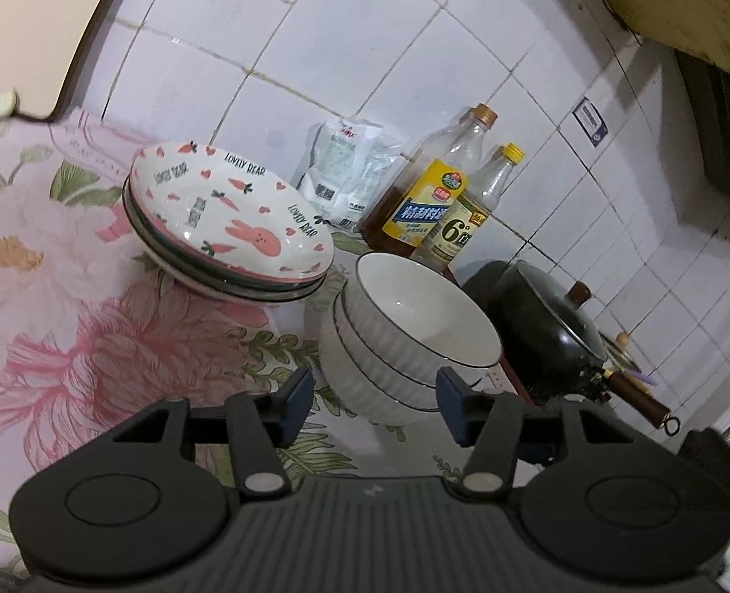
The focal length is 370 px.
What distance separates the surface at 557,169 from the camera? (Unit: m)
About 0.606 metres
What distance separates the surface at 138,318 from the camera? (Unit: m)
About 0.216 metres
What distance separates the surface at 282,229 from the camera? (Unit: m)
About 0.368 metres
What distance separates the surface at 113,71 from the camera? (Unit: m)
About 0.300 metres
